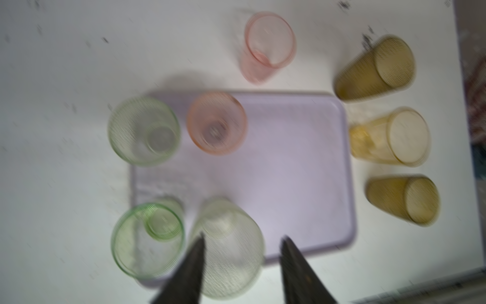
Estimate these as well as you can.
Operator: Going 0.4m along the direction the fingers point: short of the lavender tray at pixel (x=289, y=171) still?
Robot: no
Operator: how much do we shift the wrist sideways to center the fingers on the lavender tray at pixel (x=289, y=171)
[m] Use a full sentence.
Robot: Laterally, the lavender tray at pixel (x=289, y=171) lies away from the gripper tips by 0.088m right.
